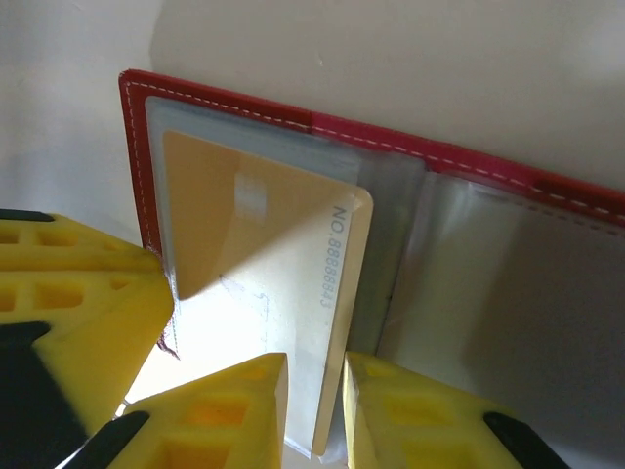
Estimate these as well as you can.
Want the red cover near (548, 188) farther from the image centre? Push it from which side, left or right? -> left
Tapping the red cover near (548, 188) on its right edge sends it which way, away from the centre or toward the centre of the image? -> toward the centre
